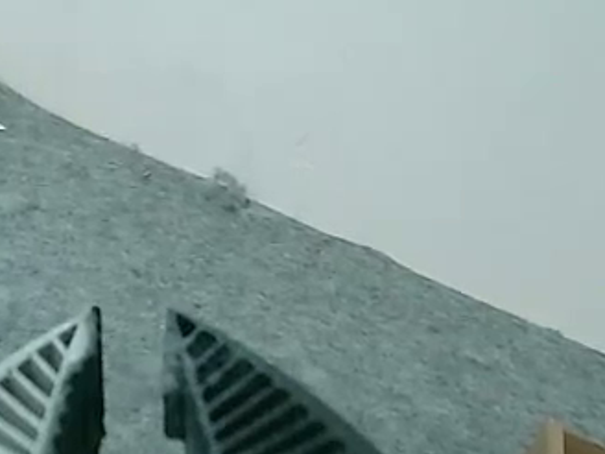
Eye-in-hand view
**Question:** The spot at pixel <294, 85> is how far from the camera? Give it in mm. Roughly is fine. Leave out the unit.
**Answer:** 545

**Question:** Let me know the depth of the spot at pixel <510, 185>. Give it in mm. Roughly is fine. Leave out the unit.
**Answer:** 531

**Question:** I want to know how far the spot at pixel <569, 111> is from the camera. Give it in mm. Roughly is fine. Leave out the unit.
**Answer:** 498

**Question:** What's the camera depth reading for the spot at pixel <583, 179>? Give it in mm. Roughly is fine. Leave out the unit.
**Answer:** 509

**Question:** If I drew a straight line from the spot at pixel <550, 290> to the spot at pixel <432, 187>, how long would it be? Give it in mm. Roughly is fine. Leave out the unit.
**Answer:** 96

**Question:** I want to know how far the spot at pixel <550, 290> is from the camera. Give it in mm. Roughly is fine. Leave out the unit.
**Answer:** 550

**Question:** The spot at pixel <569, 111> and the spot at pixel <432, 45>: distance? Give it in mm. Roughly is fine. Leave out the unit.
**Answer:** 85

